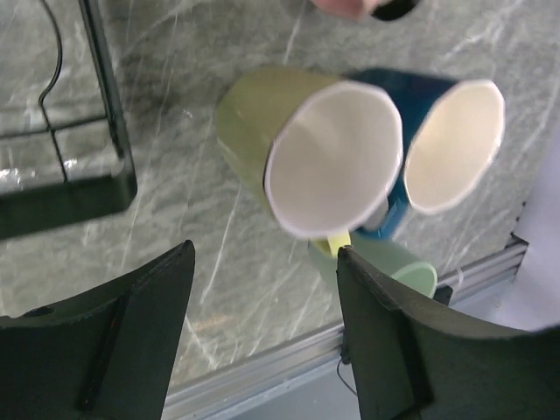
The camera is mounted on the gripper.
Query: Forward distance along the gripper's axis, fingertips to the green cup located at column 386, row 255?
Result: ~0.066 m
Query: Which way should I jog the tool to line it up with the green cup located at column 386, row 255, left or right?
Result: right
